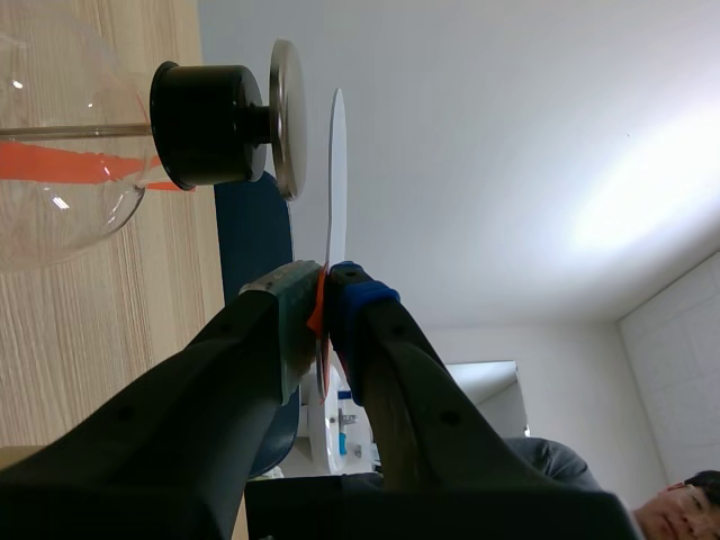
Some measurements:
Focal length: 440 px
1. i need the depth for the point at <671, 177>
Write numbers in words.
one hundred fifty-seven centimetres
2. What distance separates the point at <497, 285> from the point at <506, 66>? Write numbers in words.
one hundred thirty-eight centimetres
3. Can you tell how far the point at <506, 66> is from the camera? Write numbers in words.
one hundred fourteen centimetres
4. Please report the distance between the lens and the point at <497, 285>. Write numbers in words.
two hundred thirty-three centimetres
5. is the point at <668, 296> more distant from the lens than the point at <75, 150>
yes
6. How far do you reckon the point at <628, 246> is from the point at <671, 177>? Write numbers in words.
fifty-one centimetres
7. Tell me how far it is between the point at <75, 150> and the point at <668, 296>. Write numbers in words.
two hundred eighty-seven centimetres
8. Range to the point at <628, 246>? Write numbers in words.
two hundred one centimetres
